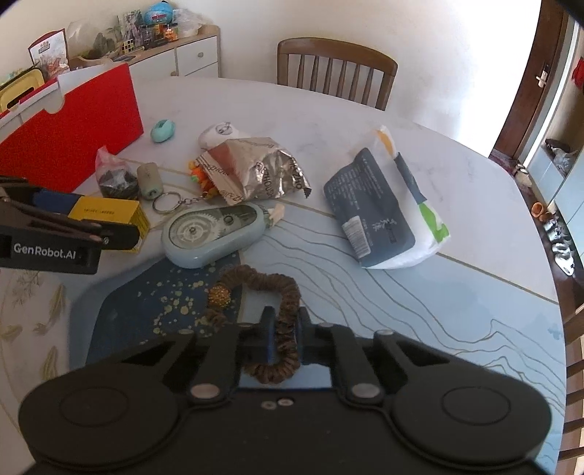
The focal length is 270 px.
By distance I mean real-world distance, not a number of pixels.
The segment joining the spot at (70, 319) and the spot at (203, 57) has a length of 115 centimetres.
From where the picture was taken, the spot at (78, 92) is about 19 centimetres away.
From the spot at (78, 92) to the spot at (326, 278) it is 32 centimetres.
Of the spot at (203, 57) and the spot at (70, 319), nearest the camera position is the spot at (70, 319).
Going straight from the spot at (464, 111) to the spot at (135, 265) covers 121 centimetres.
